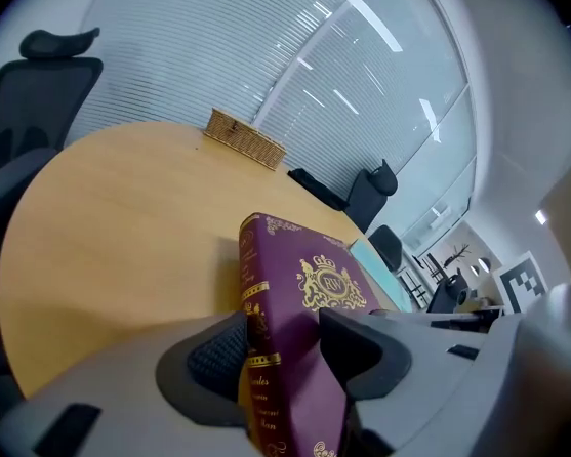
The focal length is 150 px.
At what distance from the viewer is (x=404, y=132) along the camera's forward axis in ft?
2.714

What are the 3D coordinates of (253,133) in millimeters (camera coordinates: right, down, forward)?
(-107, -328, 484)

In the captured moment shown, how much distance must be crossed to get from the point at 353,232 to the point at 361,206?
463mm

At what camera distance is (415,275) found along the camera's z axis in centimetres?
123.7

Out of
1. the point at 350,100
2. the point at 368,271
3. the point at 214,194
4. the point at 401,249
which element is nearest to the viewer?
the point at 214,194

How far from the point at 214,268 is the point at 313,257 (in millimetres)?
103

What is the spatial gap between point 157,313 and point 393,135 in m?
1.299

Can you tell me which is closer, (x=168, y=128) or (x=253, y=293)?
(x=253, y=293)

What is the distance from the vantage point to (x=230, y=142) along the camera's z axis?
0.490 m

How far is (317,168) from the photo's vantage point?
2.949ft

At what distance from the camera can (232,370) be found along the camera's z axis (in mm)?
63

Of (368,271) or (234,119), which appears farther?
(234,119)

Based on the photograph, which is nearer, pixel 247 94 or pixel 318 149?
pixel 247 94

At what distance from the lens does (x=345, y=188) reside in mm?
1049

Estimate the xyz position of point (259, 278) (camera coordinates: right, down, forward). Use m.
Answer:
(-0.017, 0.034, 0.102)

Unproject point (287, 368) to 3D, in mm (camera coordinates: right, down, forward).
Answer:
(2, 81, 70)

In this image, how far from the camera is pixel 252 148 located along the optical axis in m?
0.515

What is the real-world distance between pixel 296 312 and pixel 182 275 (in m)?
0.110

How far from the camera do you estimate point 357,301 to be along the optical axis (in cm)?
12.0

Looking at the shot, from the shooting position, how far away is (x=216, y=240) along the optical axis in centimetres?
18.2

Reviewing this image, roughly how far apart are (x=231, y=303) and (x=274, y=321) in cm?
6.8

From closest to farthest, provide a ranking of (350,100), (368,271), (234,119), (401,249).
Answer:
1. (368,271)
2. (234,119)
3. (350,100)
4. (401,249)

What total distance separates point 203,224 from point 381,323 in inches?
8.07
